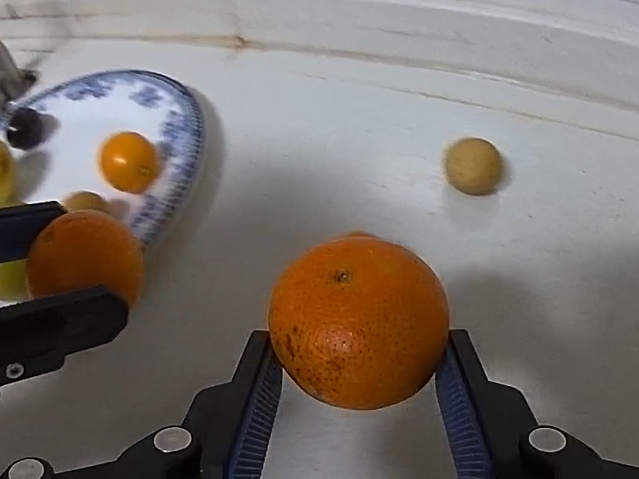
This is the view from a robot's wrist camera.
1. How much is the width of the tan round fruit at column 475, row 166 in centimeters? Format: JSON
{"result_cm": 2.7}
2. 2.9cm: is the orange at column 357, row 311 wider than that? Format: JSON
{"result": true}
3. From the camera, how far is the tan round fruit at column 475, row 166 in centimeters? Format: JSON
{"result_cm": 22.1}
